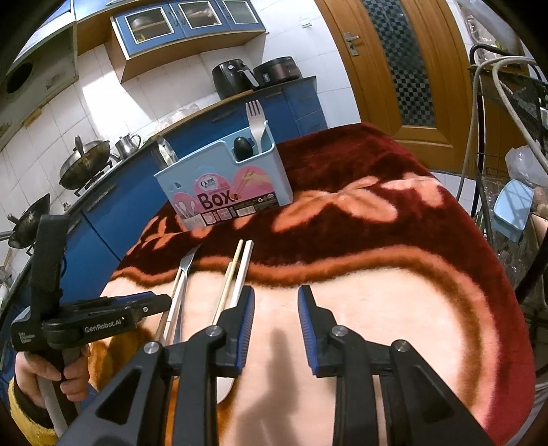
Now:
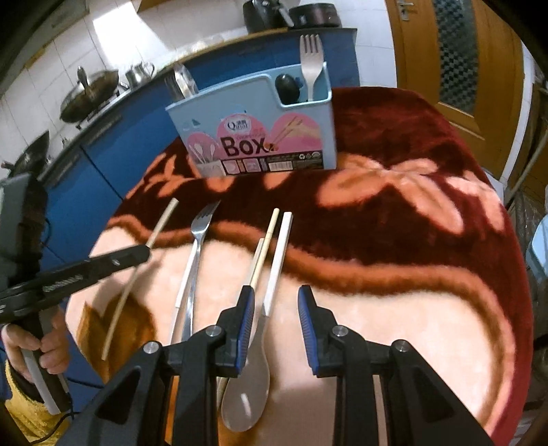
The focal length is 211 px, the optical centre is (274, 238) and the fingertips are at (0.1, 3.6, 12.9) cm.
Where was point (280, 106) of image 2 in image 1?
[236, 163]
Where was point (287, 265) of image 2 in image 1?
[249, 276]
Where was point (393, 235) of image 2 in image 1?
[332, 238]
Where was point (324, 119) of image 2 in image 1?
[271, 167]
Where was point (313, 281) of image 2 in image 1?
[269, 283]
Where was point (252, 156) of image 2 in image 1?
[223, 207]
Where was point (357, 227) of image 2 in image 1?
[303, 239]
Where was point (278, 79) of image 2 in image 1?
[235, 142]
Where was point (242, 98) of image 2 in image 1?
[208, 161]
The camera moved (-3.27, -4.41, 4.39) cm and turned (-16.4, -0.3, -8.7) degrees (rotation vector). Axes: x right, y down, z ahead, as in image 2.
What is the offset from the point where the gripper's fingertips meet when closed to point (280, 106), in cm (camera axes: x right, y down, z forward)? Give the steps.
Same point in image 1: (236, 163)
Lens distortion: too large to triangulate
Estimated depth ≈ 17.0 cm
Right of the camera ≈ 0.6 cm
Down from the camera ≈ -12.3 cm
Offset = (right, down, depth) - fingertips = (0.6, -12.3, 17.0) - (0.1, 3.6, 12.9) = (0.5, -15.9, 4.1) cm
Between the fingers? no
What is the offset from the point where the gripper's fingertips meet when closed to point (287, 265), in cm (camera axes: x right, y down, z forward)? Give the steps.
Same point in image 1: (249, 276)
Lens distortion: small
Without the rotation = (249, 276) rotated by (16.4, 0.3, 8.7) degrees = (249, 211)
Disparity in y = 211 - 265 = -54 px
Pixels from centre = 211 - 238 = -27 px
Depth = (focal length × move down - pixels from centre × move ahead) / disparity = (211 × (-4.41) - (-27) × 4.39) / (-54) = (-930.51 - (-118.53)) / (-54) = -811.98 / (-54) = 15.0 cm
Right of the camera = (x - centre x) × depth / focal length = (287 - 274) × 15.0 / 211 = 0.9 cm
Down from the camera = (y - centre y) × depth / focal length = (265 - 238) × 15.0 / 211 = 1.9 cm
Offset = (right, down, depth) - fingertips = (0.9, 1.9, 15.0) - (0.1, 3.6, 12.9) = (0.8, -1.7, 2.1) cm
Between the fingers? no
